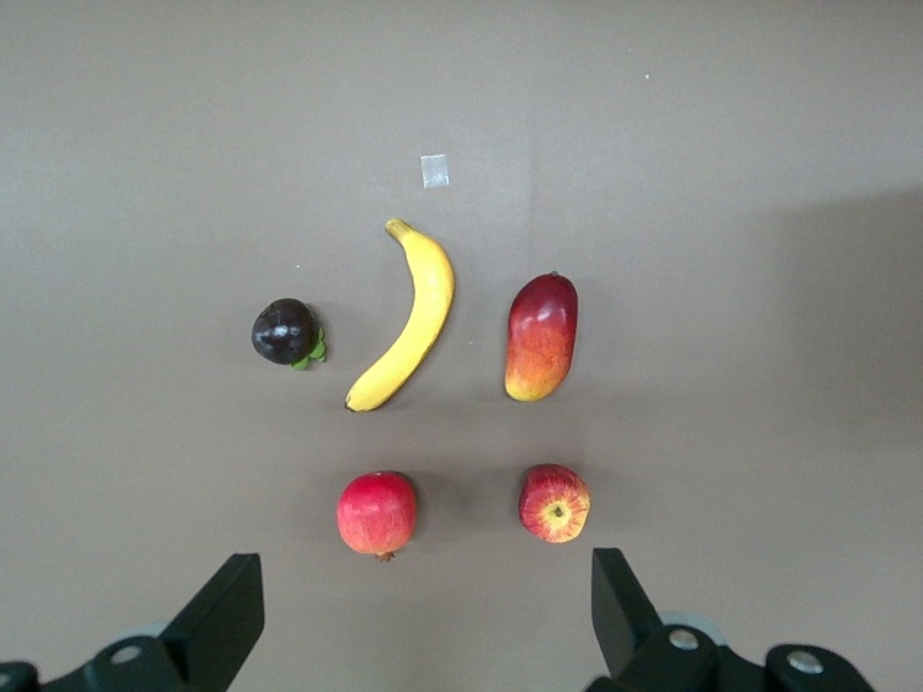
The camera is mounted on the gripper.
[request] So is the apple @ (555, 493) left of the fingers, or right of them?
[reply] Right
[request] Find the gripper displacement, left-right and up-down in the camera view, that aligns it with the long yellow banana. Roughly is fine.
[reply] Left: 23 mm, up: 106 mm
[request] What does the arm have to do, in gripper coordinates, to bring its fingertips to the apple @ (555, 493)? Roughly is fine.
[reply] Right: 93 mm, down: 100 mm, forward: 347 mm
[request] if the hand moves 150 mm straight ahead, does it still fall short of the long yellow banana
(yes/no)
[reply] Yes
